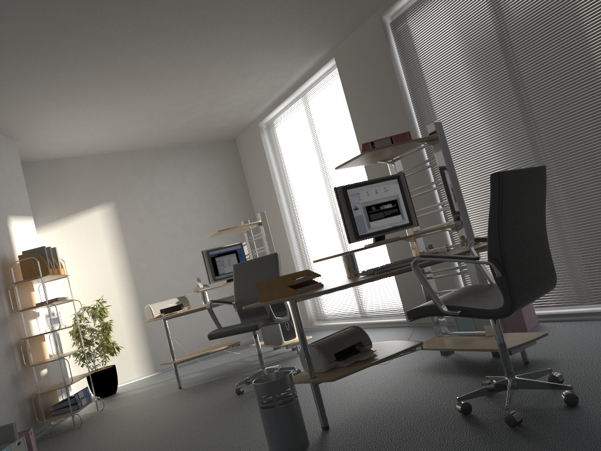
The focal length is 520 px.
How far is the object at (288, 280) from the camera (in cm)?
301.7
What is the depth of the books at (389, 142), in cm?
352.6
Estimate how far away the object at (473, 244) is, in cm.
319.0
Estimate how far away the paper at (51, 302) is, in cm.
503.7
